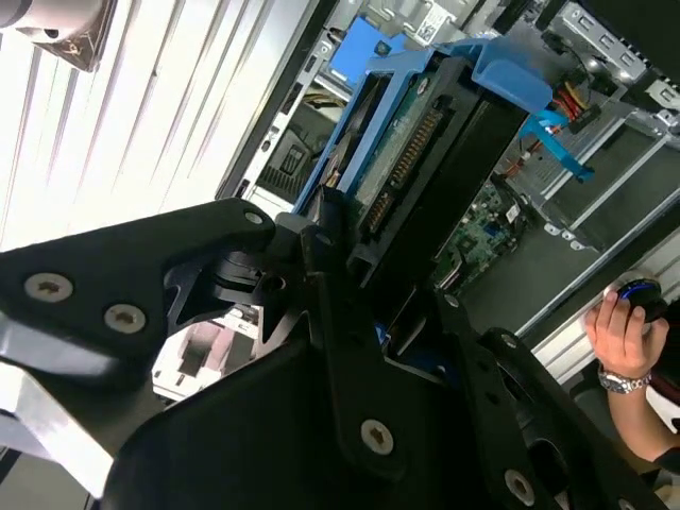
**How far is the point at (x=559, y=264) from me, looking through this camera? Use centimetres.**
44.6cm

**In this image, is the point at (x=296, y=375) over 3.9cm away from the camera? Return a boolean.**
True

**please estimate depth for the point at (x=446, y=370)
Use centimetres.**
9.9cm

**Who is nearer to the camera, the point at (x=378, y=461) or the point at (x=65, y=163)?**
The point at (x=378, y=461)

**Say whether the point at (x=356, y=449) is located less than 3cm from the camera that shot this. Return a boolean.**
False

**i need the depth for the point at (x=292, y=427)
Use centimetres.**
6.7cm

